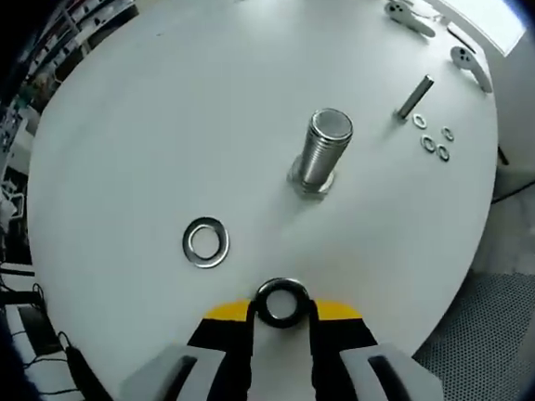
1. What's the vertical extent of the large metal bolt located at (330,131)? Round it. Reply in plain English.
The large metal bolt located at (330,131) stands 7 cm high.
